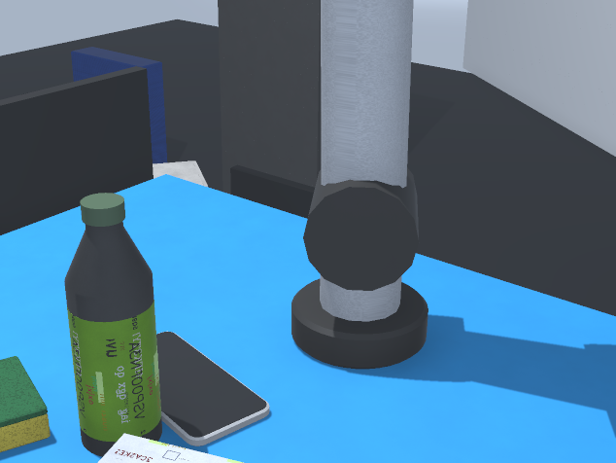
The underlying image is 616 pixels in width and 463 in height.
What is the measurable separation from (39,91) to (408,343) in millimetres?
574

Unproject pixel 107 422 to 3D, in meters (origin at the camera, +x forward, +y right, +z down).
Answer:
(0.681, -0.147, 0.140)

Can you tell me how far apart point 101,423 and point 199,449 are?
0.253ft

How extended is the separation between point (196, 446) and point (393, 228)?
234mm

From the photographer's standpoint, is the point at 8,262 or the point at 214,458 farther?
the point at 8,262

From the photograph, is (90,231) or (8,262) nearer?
(90,231)

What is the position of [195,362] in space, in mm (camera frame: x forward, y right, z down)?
(802, -97, 113)

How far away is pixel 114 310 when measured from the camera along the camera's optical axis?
25.38 inches

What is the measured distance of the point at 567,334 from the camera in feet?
2.854

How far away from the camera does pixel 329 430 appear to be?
2.391 feet

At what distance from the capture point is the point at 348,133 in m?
0.751

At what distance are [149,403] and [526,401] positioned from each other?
0.309 metres

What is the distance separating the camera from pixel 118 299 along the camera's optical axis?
642 mm

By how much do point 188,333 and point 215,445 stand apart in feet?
0.567

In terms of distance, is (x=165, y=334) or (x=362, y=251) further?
(x=165, y=334)

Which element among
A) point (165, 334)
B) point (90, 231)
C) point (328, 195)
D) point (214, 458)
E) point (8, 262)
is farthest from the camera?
point (8, 262)

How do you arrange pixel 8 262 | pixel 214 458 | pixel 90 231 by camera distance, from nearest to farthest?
pixel 214 458
pixel 90 231
pixel 8 262

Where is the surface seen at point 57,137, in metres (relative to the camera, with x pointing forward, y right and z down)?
(1.136, -0.306, -0.115)

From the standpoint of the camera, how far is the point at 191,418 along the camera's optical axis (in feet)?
2.385

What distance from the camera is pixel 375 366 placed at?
80.6 centimetres

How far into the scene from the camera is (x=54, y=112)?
3.684 ft

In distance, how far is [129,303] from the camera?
2.127 ft

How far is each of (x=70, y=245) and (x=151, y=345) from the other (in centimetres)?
39.5
